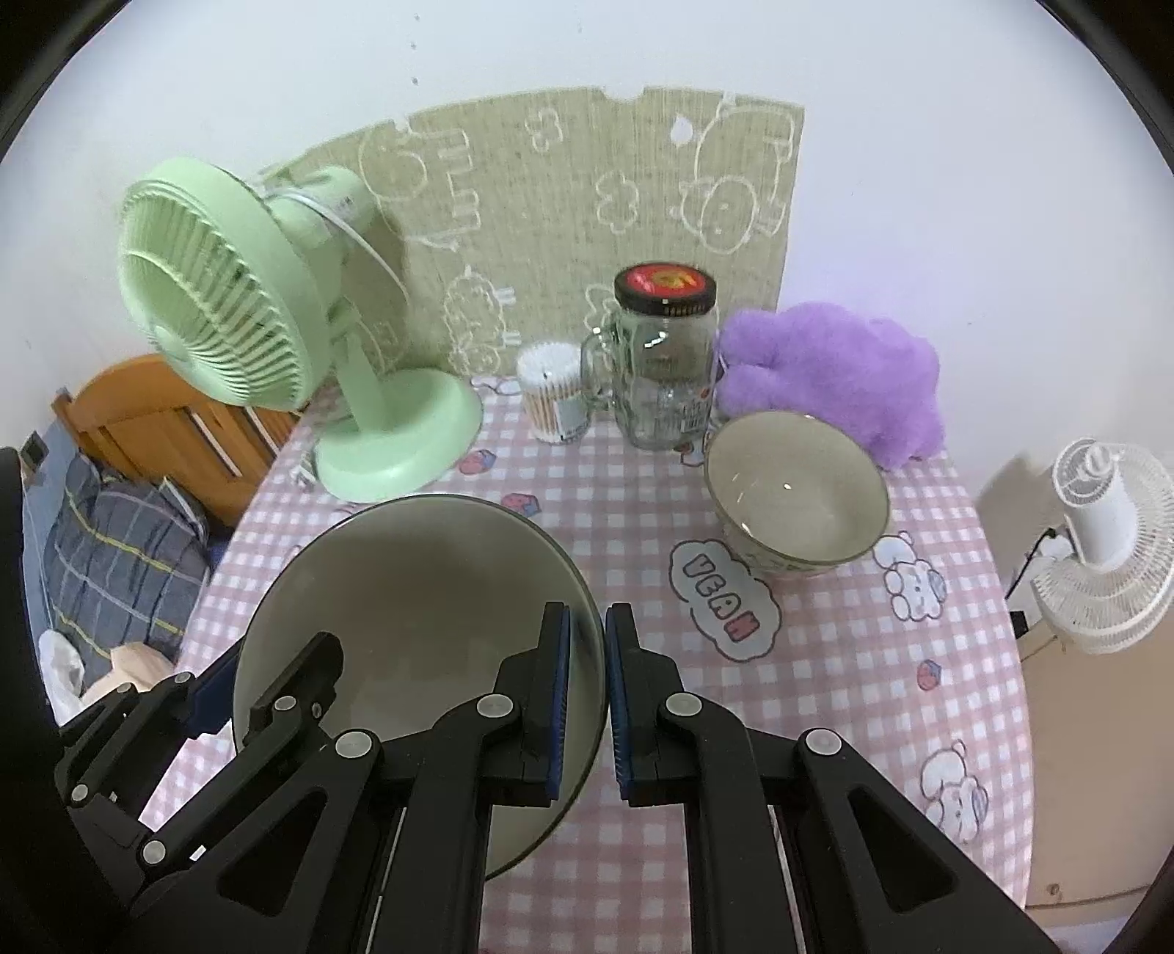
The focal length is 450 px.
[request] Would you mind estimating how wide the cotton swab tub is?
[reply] 0.050 metres.
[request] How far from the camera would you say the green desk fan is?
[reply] 0.193 metres.
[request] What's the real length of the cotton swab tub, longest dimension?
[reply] 0.086 metres.
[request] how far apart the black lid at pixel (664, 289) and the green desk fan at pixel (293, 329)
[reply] 0.229 metres.
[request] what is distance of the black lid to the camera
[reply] 0.273 metres.
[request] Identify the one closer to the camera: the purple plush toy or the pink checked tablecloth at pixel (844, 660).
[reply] The pink checked tablecloth.
